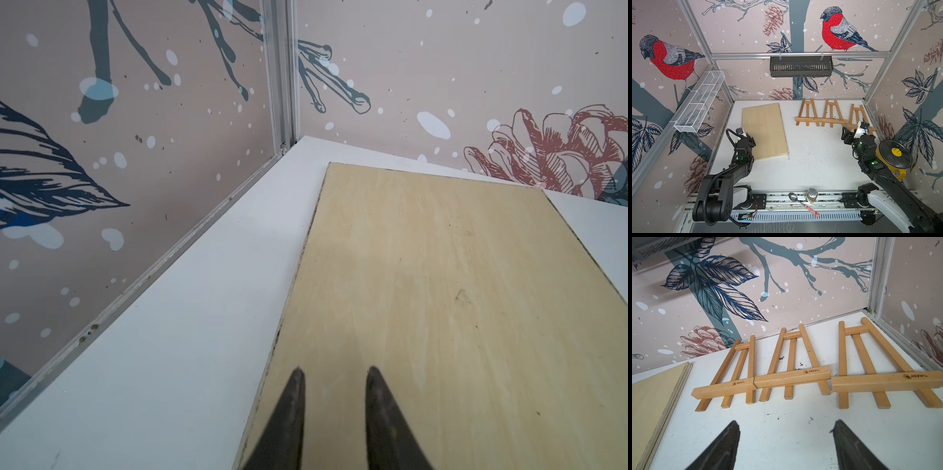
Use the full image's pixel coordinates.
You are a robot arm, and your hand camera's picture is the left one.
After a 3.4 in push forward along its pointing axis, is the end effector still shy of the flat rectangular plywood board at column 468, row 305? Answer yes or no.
yes

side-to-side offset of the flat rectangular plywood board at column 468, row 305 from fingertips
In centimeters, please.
Estimate: 11.6 cm to the right.

